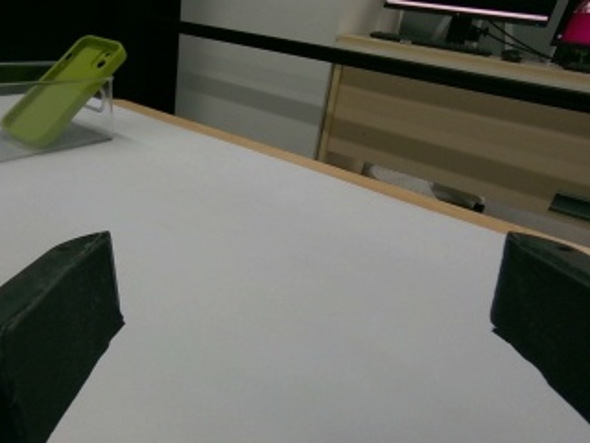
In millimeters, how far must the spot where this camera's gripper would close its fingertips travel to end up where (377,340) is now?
148

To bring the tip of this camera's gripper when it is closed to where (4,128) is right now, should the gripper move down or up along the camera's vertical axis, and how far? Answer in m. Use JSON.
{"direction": "up", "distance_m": 0.094}

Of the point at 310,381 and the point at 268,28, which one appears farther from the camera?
the point at 268,28

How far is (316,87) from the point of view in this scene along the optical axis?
59.89 inches

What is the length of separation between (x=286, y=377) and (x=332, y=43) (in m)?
1.420

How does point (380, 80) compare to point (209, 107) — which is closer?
point (380, 80)

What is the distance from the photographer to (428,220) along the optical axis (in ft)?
1.318

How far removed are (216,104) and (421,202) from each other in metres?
1.447

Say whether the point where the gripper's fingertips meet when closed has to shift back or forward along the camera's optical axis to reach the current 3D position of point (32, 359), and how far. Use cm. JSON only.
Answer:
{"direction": "back", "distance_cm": 5.4}

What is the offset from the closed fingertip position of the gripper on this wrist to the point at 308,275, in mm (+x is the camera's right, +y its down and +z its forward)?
(8, 32, 173)

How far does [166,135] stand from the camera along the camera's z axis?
20.11 inches

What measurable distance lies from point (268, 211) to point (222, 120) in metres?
1.503

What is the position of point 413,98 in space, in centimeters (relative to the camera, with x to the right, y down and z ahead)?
(40.4, -41.9, 139.7)

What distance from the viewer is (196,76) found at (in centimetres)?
176.6

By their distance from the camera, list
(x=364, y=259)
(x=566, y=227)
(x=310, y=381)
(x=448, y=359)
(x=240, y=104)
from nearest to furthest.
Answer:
(x=310, y=381), (x=448, y=359), (x=364, y=259), (x=566, y=227), (x=240, y=104)

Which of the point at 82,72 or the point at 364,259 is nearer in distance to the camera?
the point at 364,259

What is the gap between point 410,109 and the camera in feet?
4.656

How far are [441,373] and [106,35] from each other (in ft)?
5.489

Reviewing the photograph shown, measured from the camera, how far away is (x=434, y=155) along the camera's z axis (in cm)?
144.6

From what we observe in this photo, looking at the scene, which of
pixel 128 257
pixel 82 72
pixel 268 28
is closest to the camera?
pixel 128 257

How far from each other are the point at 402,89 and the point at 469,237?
3.744 ft

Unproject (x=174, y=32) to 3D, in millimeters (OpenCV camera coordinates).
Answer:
(-432, -676, 1402)

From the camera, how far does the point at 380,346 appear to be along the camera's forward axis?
0.768 feet

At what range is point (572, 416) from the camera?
0.695ft

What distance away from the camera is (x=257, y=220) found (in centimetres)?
34.7

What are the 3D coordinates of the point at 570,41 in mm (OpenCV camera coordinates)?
(965, -632, 1465)

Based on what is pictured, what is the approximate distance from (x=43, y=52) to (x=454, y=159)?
1484mm
